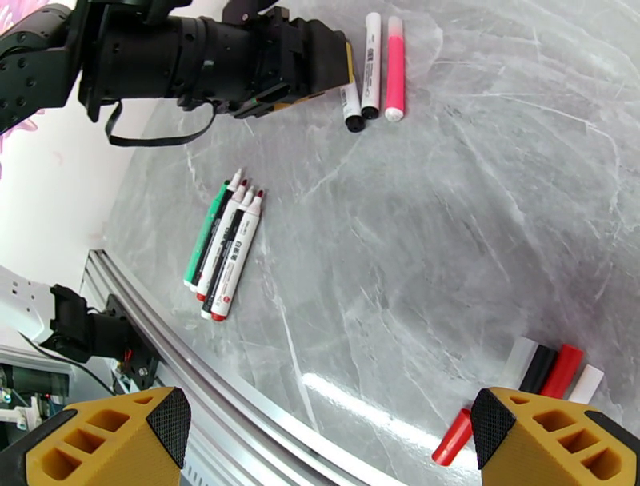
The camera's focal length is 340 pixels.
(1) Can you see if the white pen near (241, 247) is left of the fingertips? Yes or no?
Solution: yes
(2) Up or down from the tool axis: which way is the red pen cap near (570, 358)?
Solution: down
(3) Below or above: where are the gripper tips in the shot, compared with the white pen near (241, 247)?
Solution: below
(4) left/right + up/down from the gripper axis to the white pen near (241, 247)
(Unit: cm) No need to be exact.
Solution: left 8 and down 6
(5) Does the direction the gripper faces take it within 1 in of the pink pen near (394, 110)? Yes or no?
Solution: no
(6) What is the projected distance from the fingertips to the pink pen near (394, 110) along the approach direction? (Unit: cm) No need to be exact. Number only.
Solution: 22
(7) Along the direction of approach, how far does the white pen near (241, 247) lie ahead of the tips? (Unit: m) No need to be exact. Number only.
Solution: 0.21
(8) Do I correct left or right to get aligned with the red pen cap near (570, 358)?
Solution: right
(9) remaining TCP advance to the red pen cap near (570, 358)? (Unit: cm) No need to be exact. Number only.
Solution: 4
